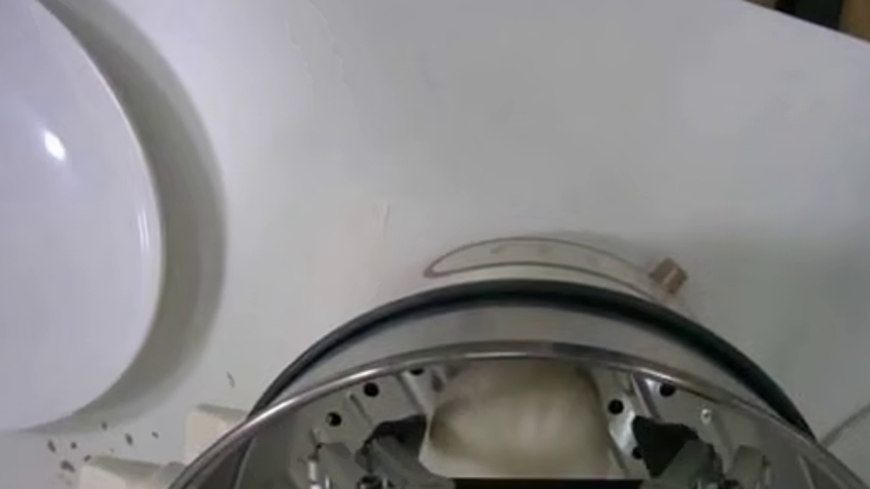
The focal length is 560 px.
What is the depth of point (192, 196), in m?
0.356
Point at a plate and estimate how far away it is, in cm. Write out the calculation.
Location: (62, 224)
Opposite edges: (64, 27), (64, 416)
Span in pixels = 416 − 27 = 389 px
Actual span ≈ 25.5 cm
Depth = focal length × actual span ÷ span in pixels = 560 × 25.5 ÷ 389 = 36.7 cm
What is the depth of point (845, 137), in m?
0.341
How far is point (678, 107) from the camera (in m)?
0.338
